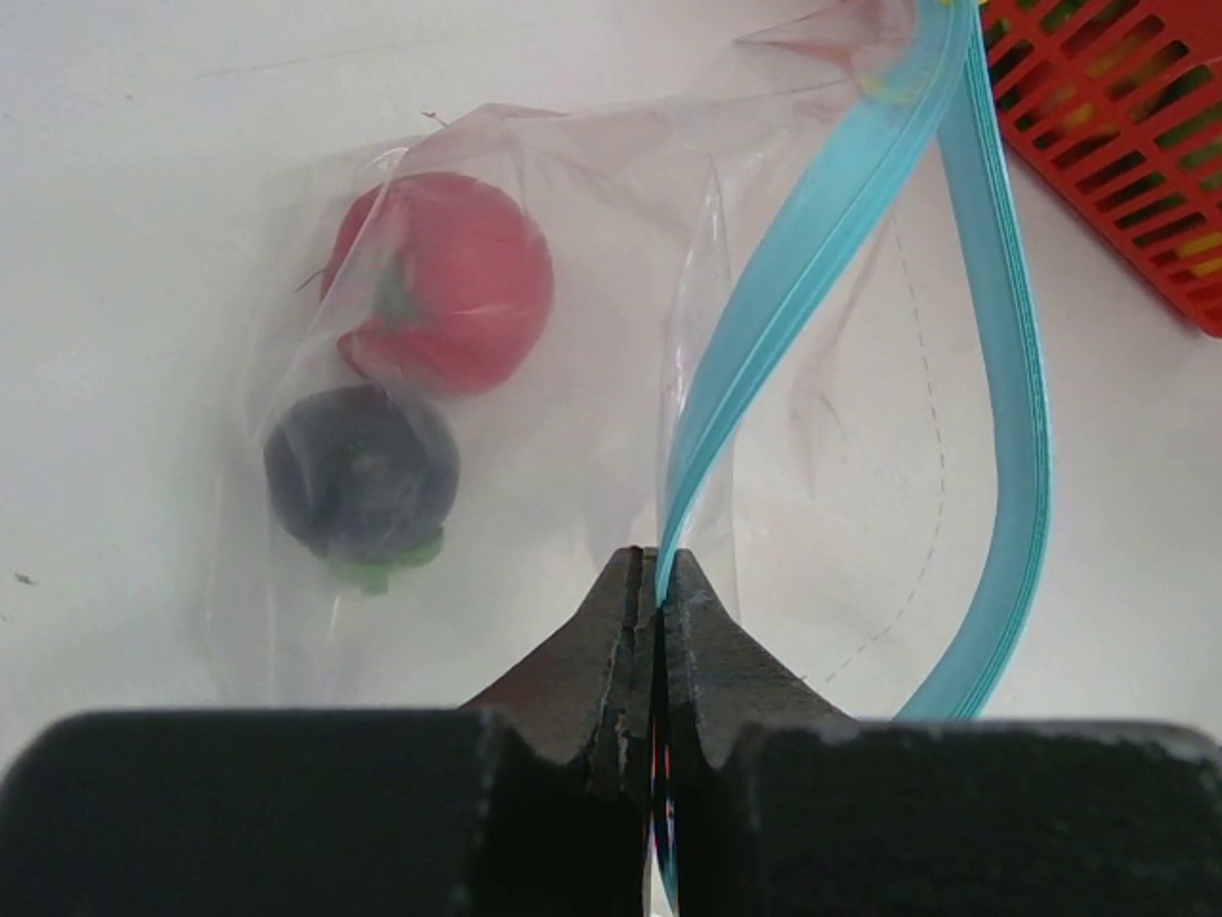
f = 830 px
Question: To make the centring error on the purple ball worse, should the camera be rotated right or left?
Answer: Right

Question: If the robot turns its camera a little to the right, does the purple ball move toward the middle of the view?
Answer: No

